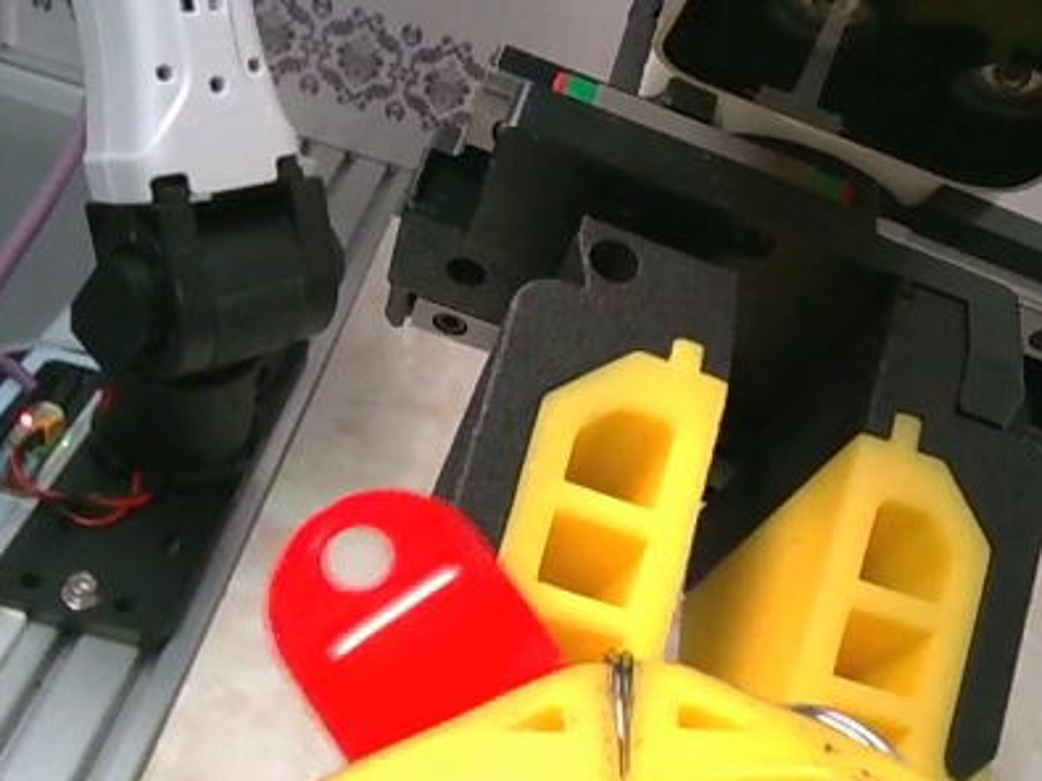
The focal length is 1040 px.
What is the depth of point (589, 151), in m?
0.125
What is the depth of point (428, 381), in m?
0.563
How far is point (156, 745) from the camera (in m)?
0.364
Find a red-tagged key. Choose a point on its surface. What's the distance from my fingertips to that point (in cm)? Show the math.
Where the fingertips would meet: pixel (630, 720), depth: about 9.3 cm
Red-tagged key: pixel (402, 626), depth: about 9.3 cm
Ahead = object depth - fingertip depth = 9.3 - 9.3 = 0.0 cm
Right of the fingertips: about -2.0 cm
Down from the fingertips: about -0.9 cm
Straight-line distance = sqrt(ahead^2 + right^2 + down^2) = sqrt(0.0^2 + (-2.0)^2 + (-0.9)^2) = 2.2 cm
